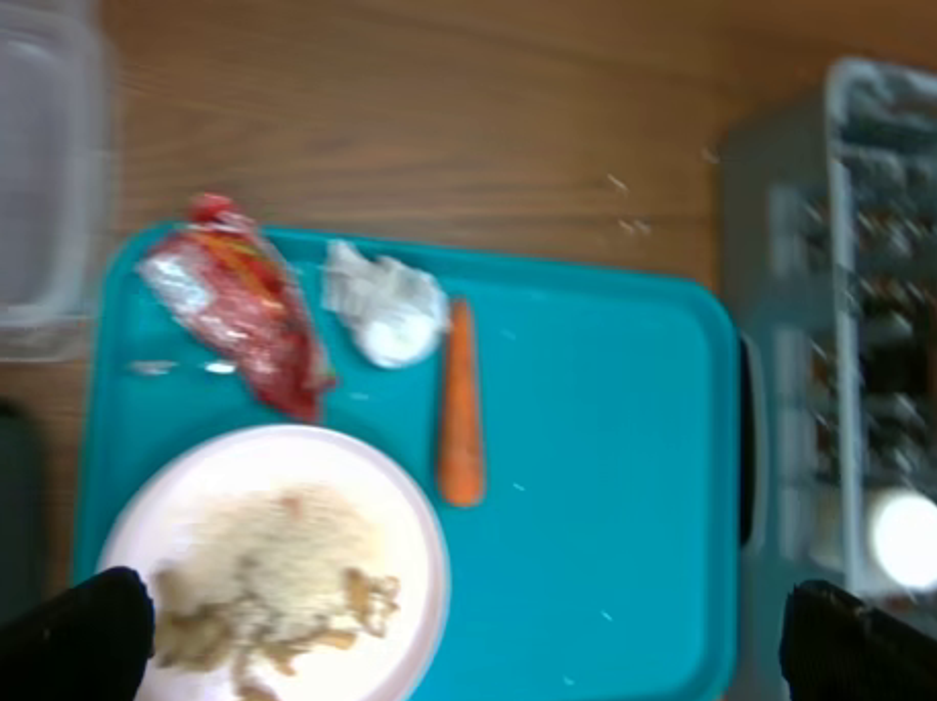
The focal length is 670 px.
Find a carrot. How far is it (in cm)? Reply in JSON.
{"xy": [459, 430], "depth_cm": 40.0}
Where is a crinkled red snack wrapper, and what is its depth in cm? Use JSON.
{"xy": [213, 268], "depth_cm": 36.8}
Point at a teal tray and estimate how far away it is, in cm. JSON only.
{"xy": [586, 650], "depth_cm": 44.0}
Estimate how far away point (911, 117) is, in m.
0.474
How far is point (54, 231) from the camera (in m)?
0.356
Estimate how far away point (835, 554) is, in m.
0.405
